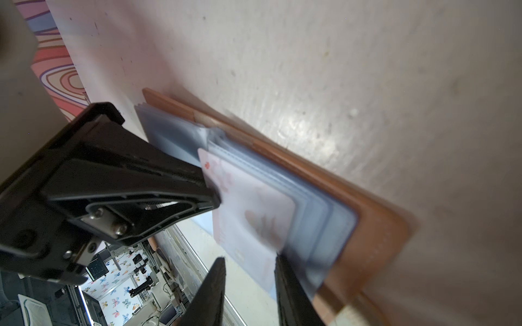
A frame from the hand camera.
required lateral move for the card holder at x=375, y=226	Right.
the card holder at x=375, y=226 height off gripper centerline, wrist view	0.044 metres up.
